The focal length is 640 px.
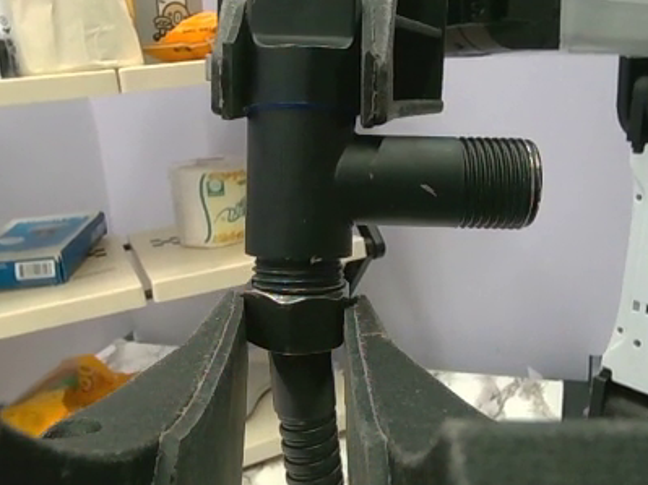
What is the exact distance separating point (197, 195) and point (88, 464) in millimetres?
699

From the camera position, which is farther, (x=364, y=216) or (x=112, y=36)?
(x=112, y=36)

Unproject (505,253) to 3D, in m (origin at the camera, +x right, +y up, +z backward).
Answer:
(0.244, -0.015, -0.851)

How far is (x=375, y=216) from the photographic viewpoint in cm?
13.6

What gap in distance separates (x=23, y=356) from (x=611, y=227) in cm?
79.4

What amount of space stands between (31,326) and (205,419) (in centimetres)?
55.3

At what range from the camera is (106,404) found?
0.09 metres

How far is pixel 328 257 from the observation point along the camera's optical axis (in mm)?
135

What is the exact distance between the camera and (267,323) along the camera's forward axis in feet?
0.45

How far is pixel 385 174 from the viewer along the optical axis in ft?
0.43

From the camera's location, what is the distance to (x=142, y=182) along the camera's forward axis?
1018 mm

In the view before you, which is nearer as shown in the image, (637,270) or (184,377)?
(184,377)

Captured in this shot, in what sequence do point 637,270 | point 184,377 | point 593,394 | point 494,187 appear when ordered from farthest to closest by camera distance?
point 593,394
point 637,270
point 494,187
point 184,377

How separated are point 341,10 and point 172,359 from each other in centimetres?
7.9

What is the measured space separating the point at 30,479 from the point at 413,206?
0.10 m

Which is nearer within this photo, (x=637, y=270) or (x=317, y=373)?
(x=317, y=373)

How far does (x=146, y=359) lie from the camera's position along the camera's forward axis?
0.99m

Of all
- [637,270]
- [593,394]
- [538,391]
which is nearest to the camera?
[637,270]

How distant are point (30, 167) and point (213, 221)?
1.166 ft

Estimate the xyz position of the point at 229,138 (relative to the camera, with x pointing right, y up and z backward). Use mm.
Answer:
(-139, 154, -939)

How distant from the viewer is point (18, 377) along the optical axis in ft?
2.83

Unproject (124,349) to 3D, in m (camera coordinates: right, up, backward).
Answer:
(-0.324, -0.174, -1.034)

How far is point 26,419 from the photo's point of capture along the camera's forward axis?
0.66 meters
